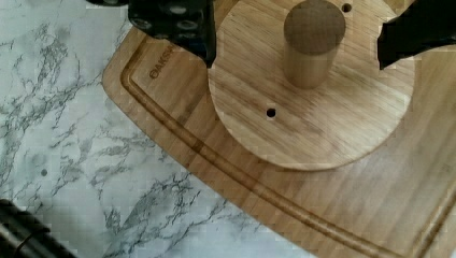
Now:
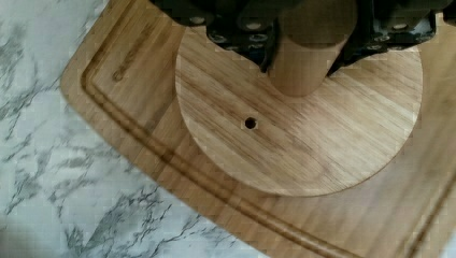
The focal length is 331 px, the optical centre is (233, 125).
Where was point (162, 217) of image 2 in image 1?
[192, 202]
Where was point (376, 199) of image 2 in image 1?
[393, 190]
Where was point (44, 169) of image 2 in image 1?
[86, 156]
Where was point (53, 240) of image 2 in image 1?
[93, 220]
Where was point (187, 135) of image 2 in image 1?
[216, 128]
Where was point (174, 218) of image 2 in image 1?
[203, 203]
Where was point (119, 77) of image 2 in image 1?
[155, 75]
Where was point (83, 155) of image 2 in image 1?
[121, 144]
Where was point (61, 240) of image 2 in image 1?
[101, 220]
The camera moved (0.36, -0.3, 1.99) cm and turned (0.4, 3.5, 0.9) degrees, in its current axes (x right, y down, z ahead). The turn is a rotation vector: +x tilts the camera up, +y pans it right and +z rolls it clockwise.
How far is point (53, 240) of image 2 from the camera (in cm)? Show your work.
In image 1: (93, 220)
Lens distortion: small
Corrected for the turn = (93, 220) rotated by (-0.4, -3.5, -0.9) degrees = (70, 228)
Parallax in x = 70 - 53 = 17 px
Pixels from centre = 70 - 233 = -163 px
Depth = (focal length * move right - pixels from centre * move ahead) / parallax = (331 * 0.36 - (-163) * 1.99) / 17 = (119.16 - (-324.37)) / 17 = 443.53 / 17 = 26.1 cm
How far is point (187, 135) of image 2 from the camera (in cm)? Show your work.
In image 1: (216, 128)
Lens distortion: small
Corrected for the turn = (216, 128) rotated by (-0.4, -3.5, -0.9) degrees = (196, 131)
Parallax in x = 196 - 187 = 9 px, too small to triangulate
Estimated depth: about 23.7 cm
